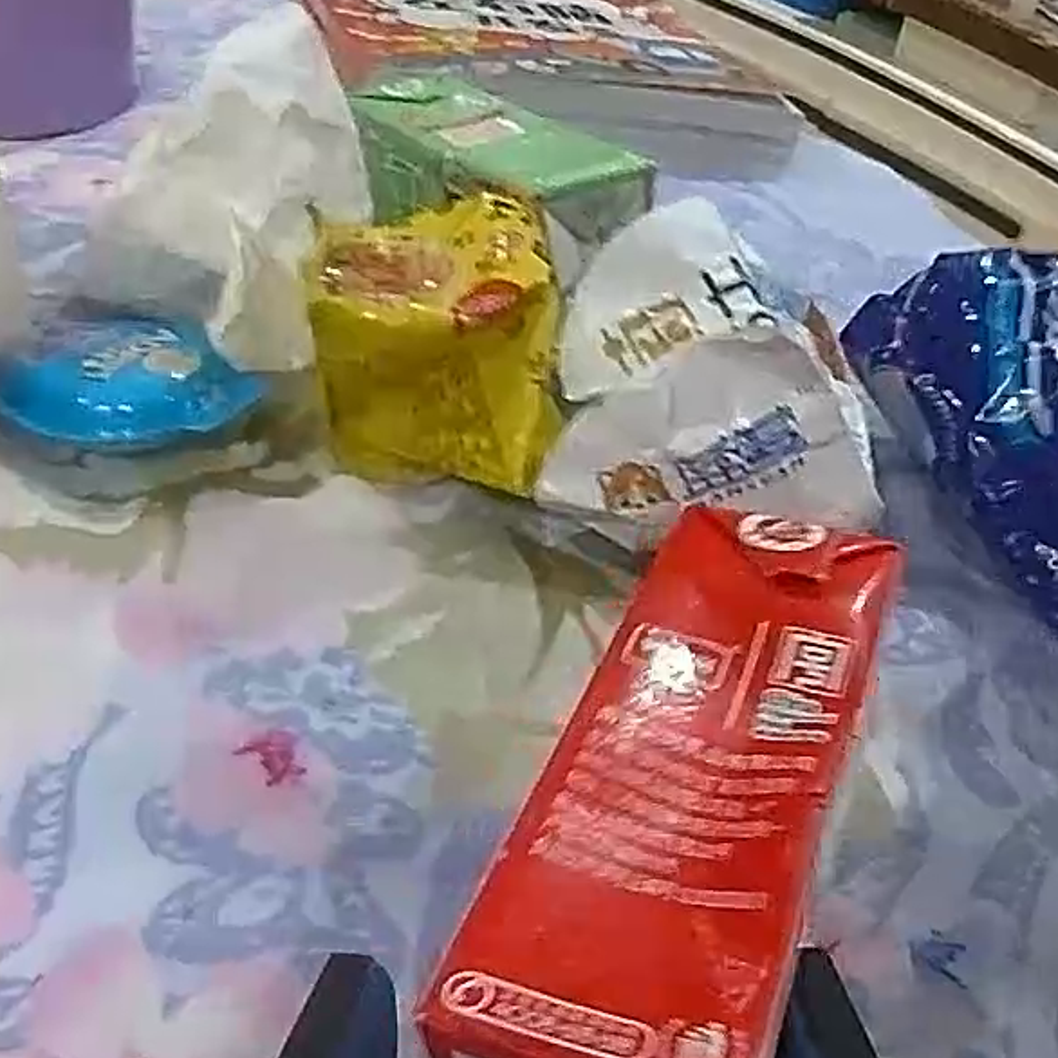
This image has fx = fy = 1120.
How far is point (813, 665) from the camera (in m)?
0.124
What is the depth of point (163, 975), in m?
0.134
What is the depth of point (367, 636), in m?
0.174
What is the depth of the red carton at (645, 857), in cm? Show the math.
Actual size: about 3.0 cm
Opposite edges: (516, 821), (809, 905)
Size in pixels = sqrt((809 - 516)^2 + (905 - 821)^2) = 305 px
Depth = focal length * actual size / size in pixels = 1120 * 3.0 / 305 = 11.0 cm
